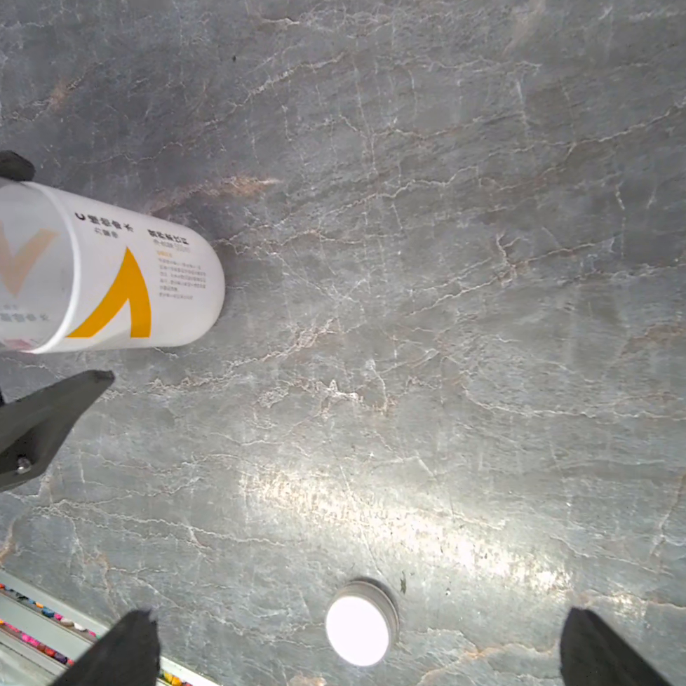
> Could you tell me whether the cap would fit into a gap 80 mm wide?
Yes
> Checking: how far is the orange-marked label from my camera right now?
About 200 mm
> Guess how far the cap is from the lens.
About 257 mm
